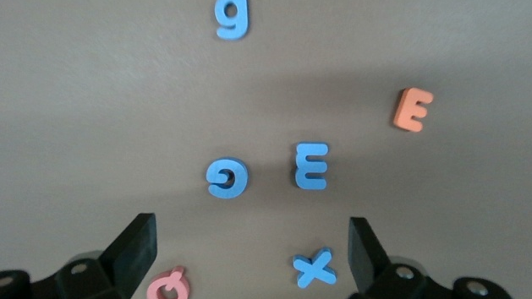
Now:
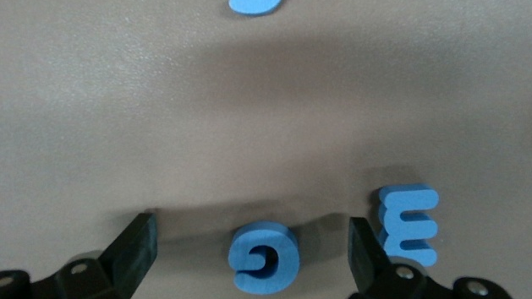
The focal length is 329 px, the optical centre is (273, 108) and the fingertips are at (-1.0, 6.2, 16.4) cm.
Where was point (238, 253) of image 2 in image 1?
[212, 172]
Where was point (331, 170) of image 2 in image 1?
[268, 131]
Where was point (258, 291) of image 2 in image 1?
[222, 196]
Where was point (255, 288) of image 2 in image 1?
[220, 194]
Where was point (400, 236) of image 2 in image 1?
[305, 170]
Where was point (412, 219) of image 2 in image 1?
[312, 160]
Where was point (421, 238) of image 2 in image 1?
[317, 172]
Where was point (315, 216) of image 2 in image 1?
[258, 155]
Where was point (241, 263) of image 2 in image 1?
[213, 179]
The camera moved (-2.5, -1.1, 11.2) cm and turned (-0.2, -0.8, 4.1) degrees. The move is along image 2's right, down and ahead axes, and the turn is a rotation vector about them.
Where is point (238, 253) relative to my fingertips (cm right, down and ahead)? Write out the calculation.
Same point in image 1: (212, 172)
Lens distortion: small
Corrected for the turn = (212, 172) rotated by (0.2, 0.8, -4.1) degrees = (221, 175)
Disparity in y = 175 - 253 = -78 px
Pixels from centre = 175 - 108 = 67 px
Depth = (focal length * move down - pixels from centre * move ahead) / disparity = (329 * (-1.1) - 67 * 11.2) / (-78) = (-361.9 - 750.4) / (-78) = -1112.3 / (-78) = 14.3 cm
Right of the camera = (x - centre x) * depth / focal length = (238 - 273) * 14.3 / 329 = -1.5 cm
Down from the camera = (y - centre y) * depth / focal length = (253 - 108) * 14.3 / 329 = 6.3 cm
Offset = (right, down, depth) - fingertips = (-1.5, 6.3, 14.3) - (-1.0, 6.2, 16.4) = (-0.5, 0.1, -2.1) cm
Between the fingers? yes
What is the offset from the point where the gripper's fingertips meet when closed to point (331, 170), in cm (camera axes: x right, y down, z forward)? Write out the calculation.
Same point in image 1: (268, 131)
Lens distortion: small
Corrected for the turn = (268, 131) rotated by (0.2, 0.8, -4.1) degrees = (274, 130)
Disparity in x = 274 - 331 = -57 px
Pixels from centre = 274 - 273 = 1 px
Depth = (focal length * move right - pixels from centre * move ahead) / disparity = (329 * (-2.5) - 1 * 11.2) / (-57) = (-822.5 - 11.2) / (-57) = -833.7 / (-57) = 14.6 cm
Right of the camera = (x - centre x) * depth / focal length = (331 - 273) * 14.6 / 329 = 2.6 cm
Down from the camera = (y - centre y) * depth / focal length = (170 - 108) * 14.6 / 329 = 2.8 cm
Offset = (right, down, depth) - fingertips = (2.6, 2.8, 14.6) - (-1.0, 6.2, 16.4) = (3.6, -3.4, -1.8) cm
Between the fingers? no
